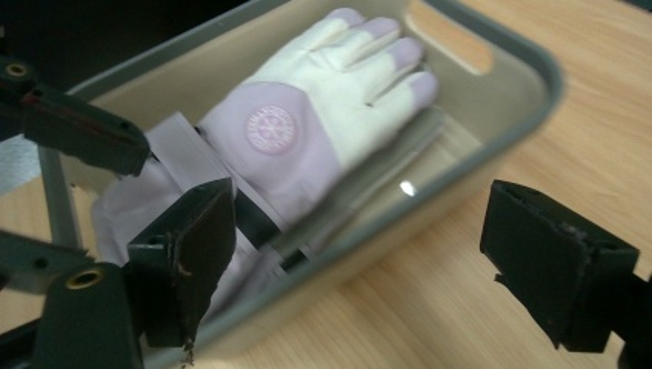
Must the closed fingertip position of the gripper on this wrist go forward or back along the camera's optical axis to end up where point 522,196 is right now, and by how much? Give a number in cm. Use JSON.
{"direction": "back", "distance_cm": 3.1}

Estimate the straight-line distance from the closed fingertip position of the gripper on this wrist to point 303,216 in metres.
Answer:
0.08

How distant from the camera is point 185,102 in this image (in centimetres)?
25.7

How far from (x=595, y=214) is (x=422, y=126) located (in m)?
0.13

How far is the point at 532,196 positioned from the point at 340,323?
0.511ft

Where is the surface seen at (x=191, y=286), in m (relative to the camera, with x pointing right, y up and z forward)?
(-0.028, -0.022, 0.071)

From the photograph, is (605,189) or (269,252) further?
(605,189)

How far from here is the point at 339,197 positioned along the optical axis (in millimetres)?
228

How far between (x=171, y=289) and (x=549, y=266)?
0.258 feet

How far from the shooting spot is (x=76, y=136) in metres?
0.11

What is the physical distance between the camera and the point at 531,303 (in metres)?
0.08

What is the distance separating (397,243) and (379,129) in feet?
0.24

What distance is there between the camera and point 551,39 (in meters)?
0.30

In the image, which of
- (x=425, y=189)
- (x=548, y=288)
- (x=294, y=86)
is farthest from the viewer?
(x=294, y=86)

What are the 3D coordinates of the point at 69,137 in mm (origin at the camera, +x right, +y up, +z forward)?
(-87, 16, 113)

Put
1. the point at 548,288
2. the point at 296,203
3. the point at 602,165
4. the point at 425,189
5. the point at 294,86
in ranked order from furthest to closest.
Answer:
the point at 602,165 > the point at 294,86 > the point at 296,203 > the point at 425,189 > the point at 548,288

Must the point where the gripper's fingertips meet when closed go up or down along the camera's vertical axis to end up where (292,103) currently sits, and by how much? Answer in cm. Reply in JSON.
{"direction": "up", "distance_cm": 5.5}

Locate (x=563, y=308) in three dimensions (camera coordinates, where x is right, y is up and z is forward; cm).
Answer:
(4.9, -2.6, 6.8)

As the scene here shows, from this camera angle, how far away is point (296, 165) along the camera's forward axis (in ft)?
0.65

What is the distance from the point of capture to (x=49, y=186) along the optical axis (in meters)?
0.18

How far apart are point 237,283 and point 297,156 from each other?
0.08 meters

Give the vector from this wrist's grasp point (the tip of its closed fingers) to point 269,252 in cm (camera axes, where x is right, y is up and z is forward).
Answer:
(-4.1, -3.3, 8.2)

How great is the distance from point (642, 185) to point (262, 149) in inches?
9.98

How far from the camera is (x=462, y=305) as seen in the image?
0.20 m

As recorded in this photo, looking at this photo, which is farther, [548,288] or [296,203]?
[296,203]

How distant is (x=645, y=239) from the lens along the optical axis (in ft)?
0.68
